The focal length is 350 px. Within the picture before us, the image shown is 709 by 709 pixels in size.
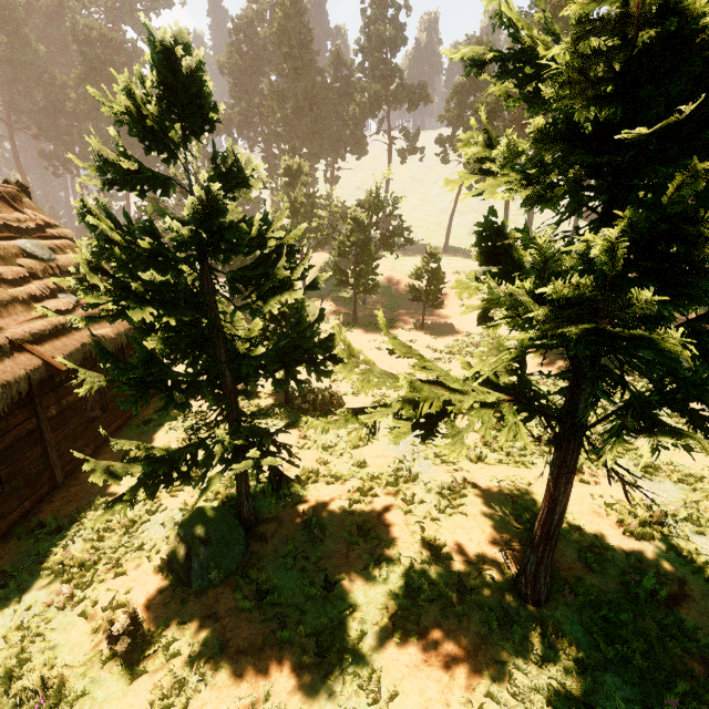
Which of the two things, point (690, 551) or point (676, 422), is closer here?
point (690, 551)

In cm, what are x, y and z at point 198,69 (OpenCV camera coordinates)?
(-210, -385, 479)

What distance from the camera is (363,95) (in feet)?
145

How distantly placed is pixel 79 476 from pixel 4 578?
3.25 metres

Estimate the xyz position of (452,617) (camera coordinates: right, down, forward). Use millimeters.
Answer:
(1722, 4621, 6227)

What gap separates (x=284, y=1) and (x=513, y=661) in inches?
2475

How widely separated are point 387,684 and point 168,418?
10.9 m

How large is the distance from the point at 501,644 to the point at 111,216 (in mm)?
9103

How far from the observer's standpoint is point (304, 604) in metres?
6.51

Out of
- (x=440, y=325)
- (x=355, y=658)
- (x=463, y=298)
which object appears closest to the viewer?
(x=355, y=658)

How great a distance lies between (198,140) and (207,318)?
285 centimetres

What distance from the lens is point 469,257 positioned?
153 ft

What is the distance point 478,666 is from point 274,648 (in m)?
3.32

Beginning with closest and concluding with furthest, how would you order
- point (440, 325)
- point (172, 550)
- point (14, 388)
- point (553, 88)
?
point (553, 88) < point (172, 550) < point (14, 388) < point (440, 325)

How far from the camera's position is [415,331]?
26578mm

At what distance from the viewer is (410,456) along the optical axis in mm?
11469

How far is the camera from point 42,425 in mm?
8891

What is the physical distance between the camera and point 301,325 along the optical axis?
715 centimetres

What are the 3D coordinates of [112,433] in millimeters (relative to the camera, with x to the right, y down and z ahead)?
(-8151, 2667, 11938)

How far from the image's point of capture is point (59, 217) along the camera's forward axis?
207ft

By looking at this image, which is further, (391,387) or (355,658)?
(355,658)

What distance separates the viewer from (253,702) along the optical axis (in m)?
5.24

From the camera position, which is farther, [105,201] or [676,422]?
[105,201]
